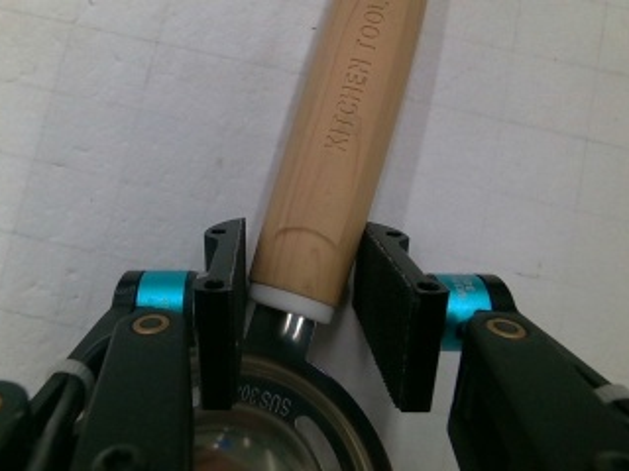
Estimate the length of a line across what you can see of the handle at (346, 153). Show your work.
Actual size ≈ 2.1 cm
Opposite edges: (288, 136), (382, 164)
Apparent size = √((382 - 288)² + (164 - 136)²) = 98 px
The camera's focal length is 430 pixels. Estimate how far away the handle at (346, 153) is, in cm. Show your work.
Depth = focal length · actual size / apparent size = 430 · 2.1 / 98 = 9.2 cm
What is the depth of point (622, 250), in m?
0.11
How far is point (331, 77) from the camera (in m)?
0.09
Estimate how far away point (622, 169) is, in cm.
11.6
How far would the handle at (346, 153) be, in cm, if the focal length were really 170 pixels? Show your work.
Depth = focal length · actual size / apparent size = 170 · 2.1 / 98 = 3.6 cm
